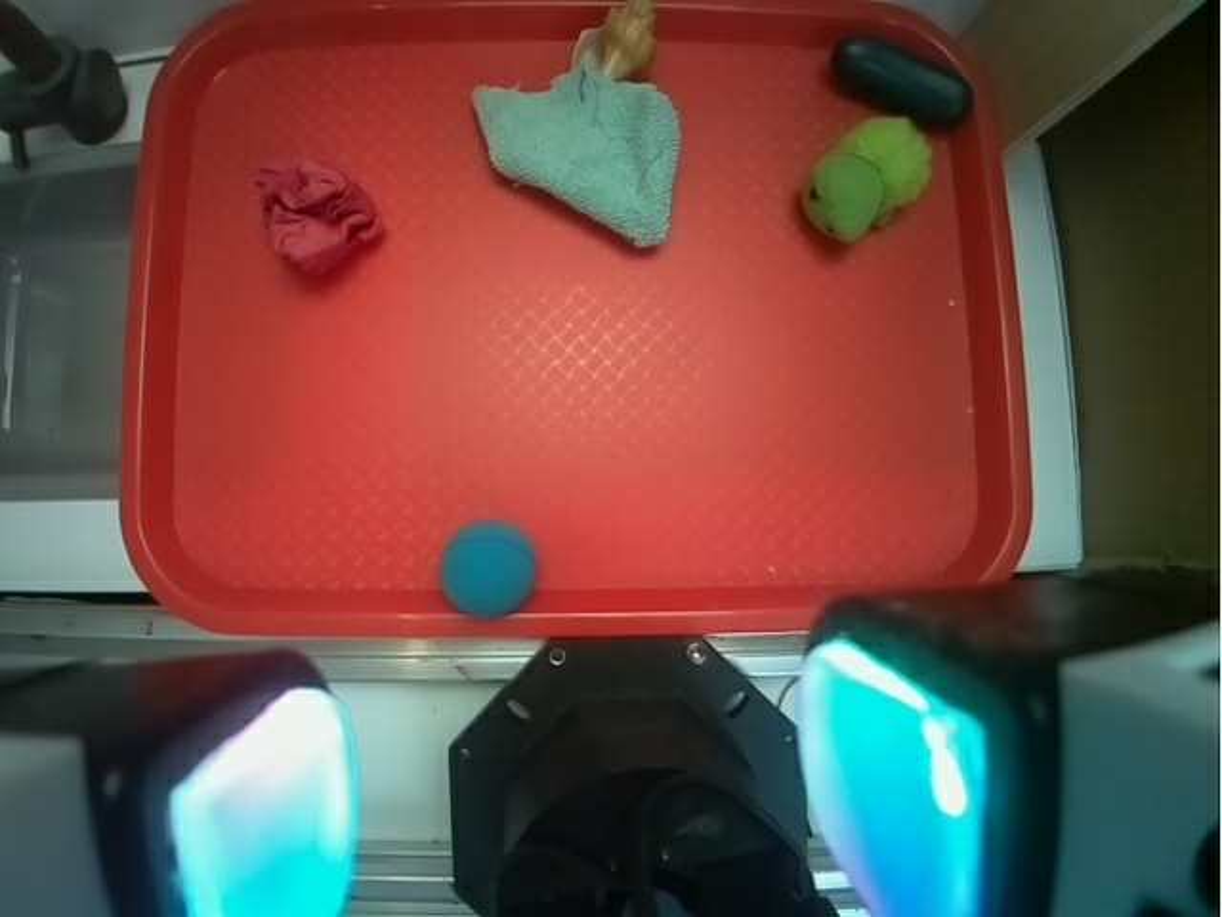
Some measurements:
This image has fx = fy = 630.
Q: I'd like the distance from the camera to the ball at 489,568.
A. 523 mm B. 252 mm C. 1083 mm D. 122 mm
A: B.
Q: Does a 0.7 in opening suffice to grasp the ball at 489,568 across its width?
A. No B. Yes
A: A.
